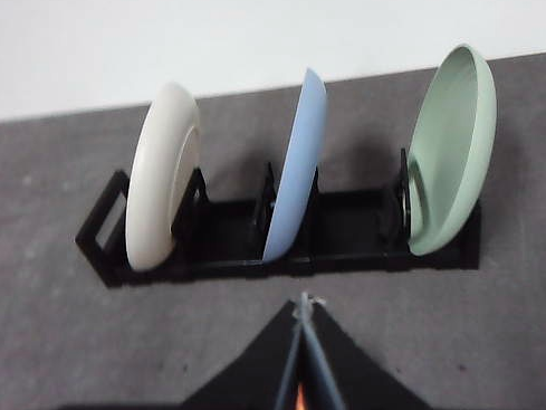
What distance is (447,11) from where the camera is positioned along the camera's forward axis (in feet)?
2.360

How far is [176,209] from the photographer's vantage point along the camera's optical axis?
0.530 m

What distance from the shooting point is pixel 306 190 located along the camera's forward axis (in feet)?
1.428

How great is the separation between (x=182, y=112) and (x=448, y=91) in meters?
0.265

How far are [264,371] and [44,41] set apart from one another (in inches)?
35.01

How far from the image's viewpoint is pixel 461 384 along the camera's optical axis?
402 mm

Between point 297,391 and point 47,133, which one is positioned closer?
point 297,391

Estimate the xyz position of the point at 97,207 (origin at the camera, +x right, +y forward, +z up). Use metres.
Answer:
(-0.188, 0.559, -0.003)

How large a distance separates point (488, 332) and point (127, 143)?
1.954 feet

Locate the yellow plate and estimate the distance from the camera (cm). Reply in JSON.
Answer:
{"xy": [162, 188], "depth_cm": 46.5}

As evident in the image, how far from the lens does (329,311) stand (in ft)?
1.598

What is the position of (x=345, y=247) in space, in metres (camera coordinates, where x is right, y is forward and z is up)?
(0.078, 0.538, -0.046)

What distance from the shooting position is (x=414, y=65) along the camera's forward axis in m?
0.781

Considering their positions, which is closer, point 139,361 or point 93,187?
point 139,361

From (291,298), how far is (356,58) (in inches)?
17.44

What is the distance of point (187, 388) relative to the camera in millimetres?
460

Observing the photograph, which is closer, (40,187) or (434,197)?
(434,197)

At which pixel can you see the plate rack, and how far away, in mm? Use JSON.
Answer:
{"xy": [232, 256], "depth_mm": 564}

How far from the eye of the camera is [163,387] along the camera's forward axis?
0.466 metres
